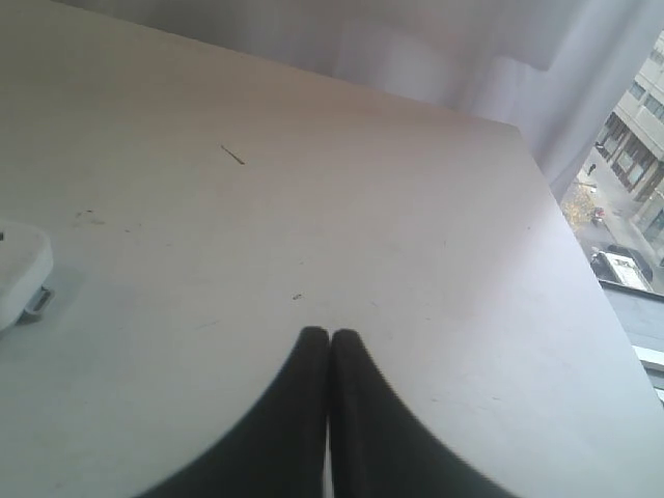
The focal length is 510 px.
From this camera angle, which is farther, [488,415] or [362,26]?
[362,26]

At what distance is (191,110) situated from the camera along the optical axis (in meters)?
0.505

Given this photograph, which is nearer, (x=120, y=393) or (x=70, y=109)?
(x=120, y=393)

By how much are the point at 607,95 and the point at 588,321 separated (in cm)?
39.0

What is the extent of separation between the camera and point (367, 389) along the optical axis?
3.50 inches

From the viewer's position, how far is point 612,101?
65.4 cm

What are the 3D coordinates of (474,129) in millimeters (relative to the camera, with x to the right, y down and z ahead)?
(179, -118, 639)

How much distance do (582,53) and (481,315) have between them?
43.2cm

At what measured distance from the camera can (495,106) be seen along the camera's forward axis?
68.2 cm

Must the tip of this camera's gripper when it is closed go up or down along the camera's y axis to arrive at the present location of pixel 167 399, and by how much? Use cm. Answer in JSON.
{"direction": "down", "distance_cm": 5.6}

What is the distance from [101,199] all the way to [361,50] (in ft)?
1.348

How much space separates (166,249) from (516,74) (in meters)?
0.510

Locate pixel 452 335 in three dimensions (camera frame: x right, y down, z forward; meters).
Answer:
(0.081, 0.074, 0.341)

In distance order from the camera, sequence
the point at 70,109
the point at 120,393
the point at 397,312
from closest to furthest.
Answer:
the point at 120,393 → the point at 397,312 → the point at 70,109

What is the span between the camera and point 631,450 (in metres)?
0.296

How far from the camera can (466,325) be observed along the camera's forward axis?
35.2cm

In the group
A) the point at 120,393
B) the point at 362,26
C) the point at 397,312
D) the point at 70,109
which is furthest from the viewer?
the point at 362,26

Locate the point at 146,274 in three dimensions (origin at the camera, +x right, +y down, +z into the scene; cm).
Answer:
(-11.5, 3.1, 32.1)

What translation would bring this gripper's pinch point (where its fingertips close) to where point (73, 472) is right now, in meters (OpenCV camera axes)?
(-0.110, 0.075, 0.101)

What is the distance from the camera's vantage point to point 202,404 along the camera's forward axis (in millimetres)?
260

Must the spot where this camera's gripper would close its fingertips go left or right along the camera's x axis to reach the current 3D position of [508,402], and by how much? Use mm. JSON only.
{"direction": "right", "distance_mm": 106}

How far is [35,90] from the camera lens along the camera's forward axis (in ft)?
1.509

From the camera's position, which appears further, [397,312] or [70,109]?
[70,109]

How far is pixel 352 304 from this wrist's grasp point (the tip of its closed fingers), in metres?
0.223

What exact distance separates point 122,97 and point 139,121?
0.049 meters

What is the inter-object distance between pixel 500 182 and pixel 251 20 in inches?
14.50

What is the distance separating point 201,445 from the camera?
243mm
